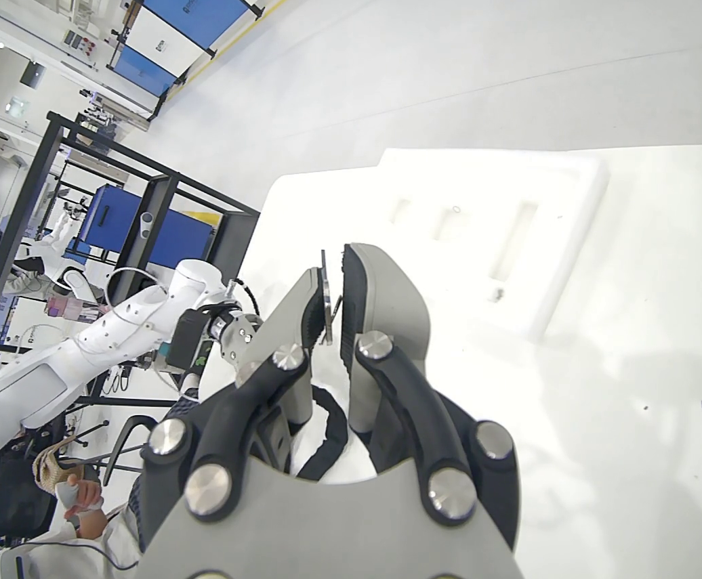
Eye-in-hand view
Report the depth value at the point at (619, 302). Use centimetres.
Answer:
~31.4 cm
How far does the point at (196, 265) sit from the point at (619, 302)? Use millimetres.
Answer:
~571 mm
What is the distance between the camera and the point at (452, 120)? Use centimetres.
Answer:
~123.3 cm
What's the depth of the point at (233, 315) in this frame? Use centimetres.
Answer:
~47.1 cm
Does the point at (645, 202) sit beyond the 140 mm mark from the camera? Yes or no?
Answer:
Yes
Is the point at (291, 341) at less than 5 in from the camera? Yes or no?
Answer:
Yes
